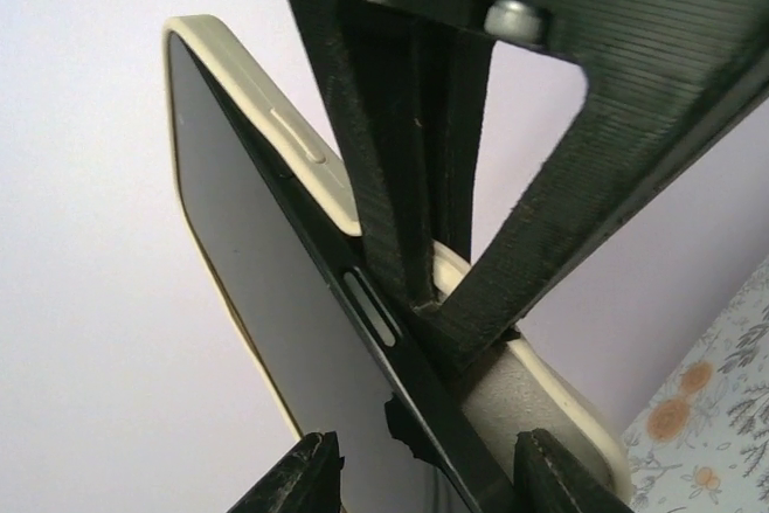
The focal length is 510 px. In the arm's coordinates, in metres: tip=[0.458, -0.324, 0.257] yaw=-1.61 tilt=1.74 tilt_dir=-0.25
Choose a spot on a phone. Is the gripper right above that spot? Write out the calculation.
Phone: at (433, 505)
Where the gripper would land: (425, 459)
Gap right in the picture ~ -0.005 m
Gap up in the picture ~ -0.004 m
Picture right, in the arm's axes = (cos(yaw), sin(yaw)) = (cos(-1.61), sin(-1.61)) = (-0.039, -0.999)
Picture up, in the arm's axes = (-sin(yaw), cos(yaw)) = (0.999, -0.039)
Move = gap right * picture right + gap up * picture up = -0.005 * (-0.039, -0.999) + (-0.004) * (0.999, -0.039) = (-0.004, 0.005) m
New position = tip + move = (0.458, -0.324) + (-0.004, 0.005) = (0.454, -0.319) m
Length of the move = sqrt((-0.004)**2 + 0.005**2) = 0.006 m
Lined up (within 0.02 m)? 0.006 < 0.02, so yes
